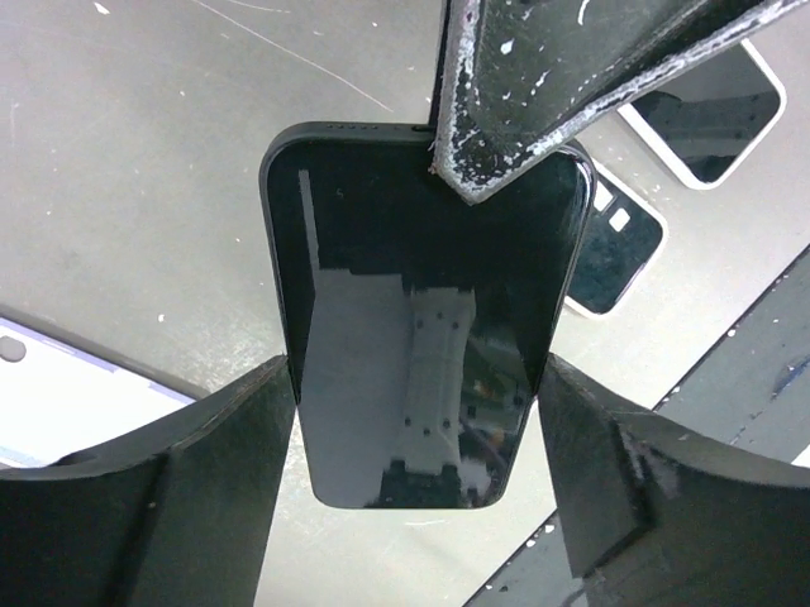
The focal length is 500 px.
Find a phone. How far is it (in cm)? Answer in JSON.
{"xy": [704, 120], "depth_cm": 29.5}
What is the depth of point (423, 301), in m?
0.124
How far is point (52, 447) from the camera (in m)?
0.285
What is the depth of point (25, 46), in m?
0.244
